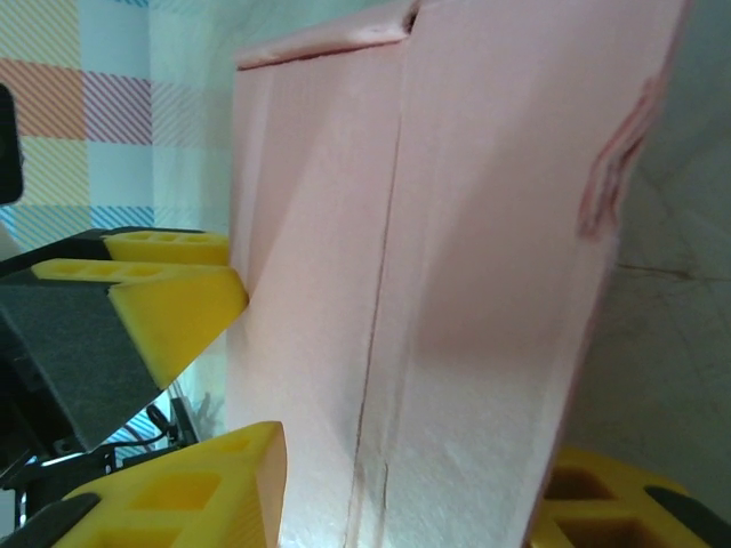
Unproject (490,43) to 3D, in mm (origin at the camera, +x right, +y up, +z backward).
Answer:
(18, 32, -61)

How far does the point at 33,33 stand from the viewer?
0.528 metres

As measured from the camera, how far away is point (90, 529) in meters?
0.056

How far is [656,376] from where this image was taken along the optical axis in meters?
0.081

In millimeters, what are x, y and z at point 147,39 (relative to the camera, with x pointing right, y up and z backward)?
(-281, 313, -589)

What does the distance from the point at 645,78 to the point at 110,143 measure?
2.246 ft

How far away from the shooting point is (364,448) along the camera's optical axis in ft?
0.308

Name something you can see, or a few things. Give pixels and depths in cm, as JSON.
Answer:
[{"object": "box", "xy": [457, 228], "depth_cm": 6.8}]

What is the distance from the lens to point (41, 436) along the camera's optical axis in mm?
144

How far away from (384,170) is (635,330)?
0.183 feet

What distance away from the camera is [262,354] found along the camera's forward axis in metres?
0.144

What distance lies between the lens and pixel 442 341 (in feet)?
0.237

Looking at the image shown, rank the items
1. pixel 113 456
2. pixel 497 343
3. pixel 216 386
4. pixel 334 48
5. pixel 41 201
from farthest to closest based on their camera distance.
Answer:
pixel 41 201, pixel 113 456, pixel 216 386, pixel 334 48, pixel 497 343

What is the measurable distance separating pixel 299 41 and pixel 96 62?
0.602m

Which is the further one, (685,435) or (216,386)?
(216,386)

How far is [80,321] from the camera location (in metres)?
0.127

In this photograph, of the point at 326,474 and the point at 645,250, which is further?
the point at 326,474

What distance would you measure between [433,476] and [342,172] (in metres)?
0.063
